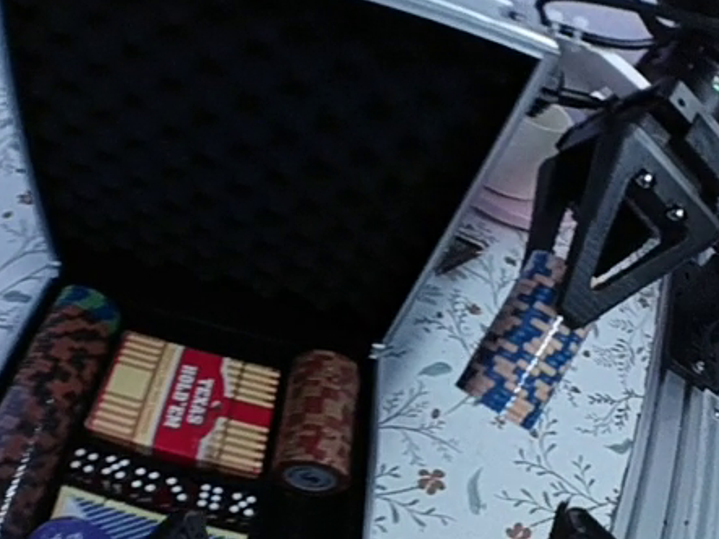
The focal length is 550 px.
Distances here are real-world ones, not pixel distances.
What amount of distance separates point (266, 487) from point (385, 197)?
6.05 inches

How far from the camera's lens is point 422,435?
0.33 meters

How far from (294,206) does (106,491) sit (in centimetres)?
16.4

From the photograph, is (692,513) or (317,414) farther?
(692,513)

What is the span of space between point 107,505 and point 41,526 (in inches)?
1.32

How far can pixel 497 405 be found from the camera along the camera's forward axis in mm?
211

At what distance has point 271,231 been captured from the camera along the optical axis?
268mm

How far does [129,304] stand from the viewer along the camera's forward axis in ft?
0.94

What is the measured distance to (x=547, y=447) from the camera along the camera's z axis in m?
0.34

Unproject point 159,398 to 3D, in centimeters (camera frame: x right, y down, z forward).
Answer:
(-10.3, 6.6, 26.8)

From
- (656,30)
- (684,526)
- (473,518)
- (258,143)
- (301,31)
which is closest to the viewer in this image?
(301,31)

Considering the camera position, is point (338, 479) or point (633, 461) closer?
point (338, 479)

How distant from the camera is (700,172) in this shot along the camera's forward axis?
195 millimetres

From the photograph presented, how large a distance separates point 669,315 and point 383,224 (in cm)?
37.1

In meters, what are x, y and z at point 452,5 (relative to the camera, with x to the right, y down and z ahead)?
(0.028, -0.081, 0.156)

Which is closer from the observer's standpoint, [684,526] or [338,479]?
[338,479]

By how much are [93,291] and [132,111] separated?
0.11 metres

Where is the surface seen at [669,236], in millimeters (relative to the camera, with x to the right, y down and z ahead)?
(130, -14, 208)

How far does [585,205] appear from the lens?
0.685 ft

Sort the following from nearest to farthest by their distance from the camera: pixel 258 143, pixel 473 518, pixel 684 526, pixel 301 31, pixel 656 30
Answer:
pixel 301 31 → pixel 258 143 → pixel 656 30 → pixel 473 518 → pixel 684 526

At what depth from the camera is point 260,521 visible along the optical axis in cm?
24.5

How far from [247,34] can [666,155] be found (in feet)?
0.55

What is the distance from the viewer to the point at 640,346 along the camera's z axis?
44.1cm
